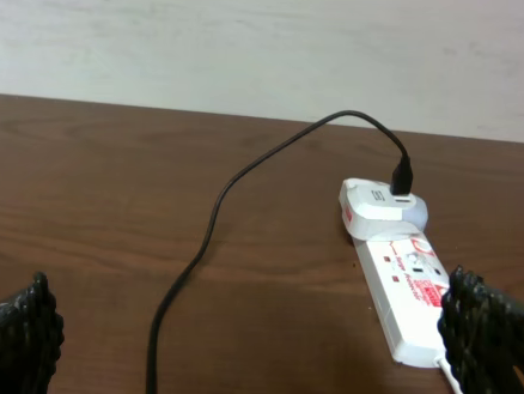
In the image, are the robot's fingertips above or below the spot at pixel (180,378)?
In the image, the robot's fingertips are above the spot at pixel (180,378).
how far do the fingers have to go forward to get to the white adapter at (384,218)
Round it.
21 cm in the pointing direction.
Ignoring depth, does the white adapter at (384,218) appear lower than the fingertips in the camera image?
No.
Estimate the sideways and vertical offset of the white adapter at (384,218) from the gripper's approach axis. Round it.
Move 12 cm to the right and 10 cm down.
